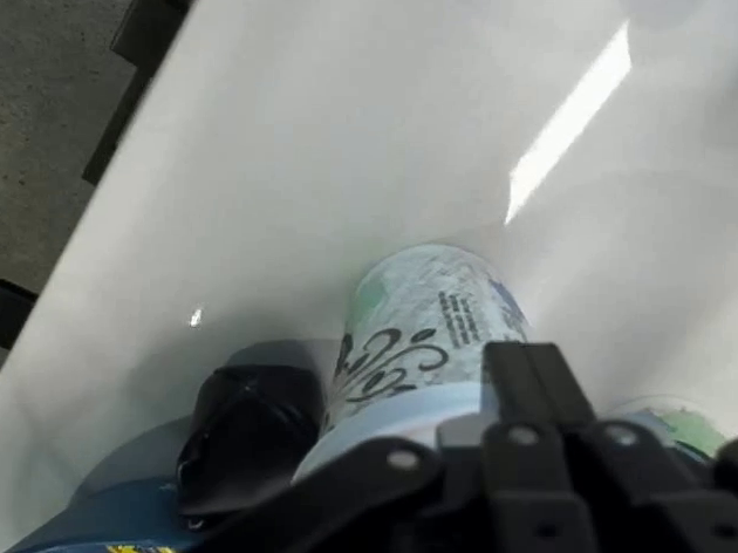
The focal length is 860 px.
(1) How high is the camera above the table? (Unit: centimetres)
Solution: 26.5 cm
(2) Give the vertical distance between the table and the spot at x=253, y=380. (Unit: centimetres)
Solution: 2.3 cm
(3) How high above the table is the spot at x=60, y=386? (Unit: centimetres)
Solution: 0.0 cm
